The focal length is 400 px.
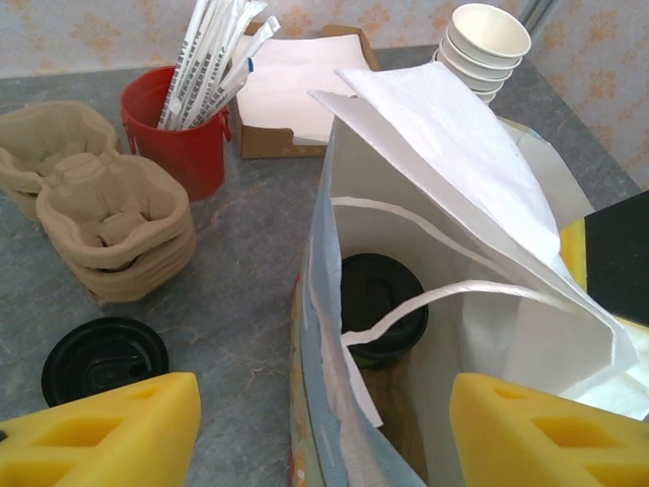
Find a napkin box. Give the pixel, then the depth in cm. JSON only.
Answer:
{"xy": [294, 91], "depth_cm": 53.7}

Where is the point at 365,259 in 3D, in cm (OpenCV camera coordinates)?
(3.8, 1.2, 32.7)

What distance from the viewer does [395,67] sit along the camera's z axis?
0.677 metres

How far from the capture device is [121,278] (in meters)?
0.324

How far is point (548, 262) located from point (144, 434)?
5.63 inches

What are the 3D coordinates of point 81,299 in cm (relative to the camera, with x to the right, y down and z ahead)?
(-23.7, 5.5, 39.5)

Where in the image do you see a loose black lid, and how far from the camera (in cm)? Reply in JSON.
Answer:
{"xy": [104, 356], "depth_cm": 33.4}

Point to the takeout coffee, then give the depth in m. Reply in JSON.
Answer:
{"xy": [381, 303], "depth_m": 0.308}

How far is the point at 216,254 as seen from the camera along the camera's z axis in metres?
0.446

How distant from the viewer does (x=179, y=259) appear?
363 millimetres

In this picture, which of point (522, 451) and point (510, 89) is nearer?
point (522, 451)

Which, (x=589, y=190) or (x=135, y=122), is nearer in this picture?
(x=135, y=122)

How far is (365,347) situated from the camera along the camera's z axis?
0.294 meters

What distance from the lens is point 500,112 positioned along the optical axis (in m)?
0.667

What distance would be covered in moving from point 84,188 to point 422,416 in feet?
1.160

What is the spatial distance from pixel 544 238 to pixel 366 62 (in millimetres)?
519

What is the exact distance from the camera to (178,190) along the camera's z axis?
350 millimetres

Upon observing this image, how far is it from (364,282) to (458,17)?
0.321 m

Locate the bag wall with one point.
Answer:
(313, 335)

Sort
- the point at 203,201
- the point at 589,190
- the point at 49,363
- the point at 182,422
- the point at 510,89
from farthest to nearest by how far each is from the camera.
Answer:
the point at 510,89 > the point at 589,190 > the point at 203,201 > the point at 49,363 > the point at 182,422

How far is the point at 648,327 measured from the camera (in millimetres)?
139
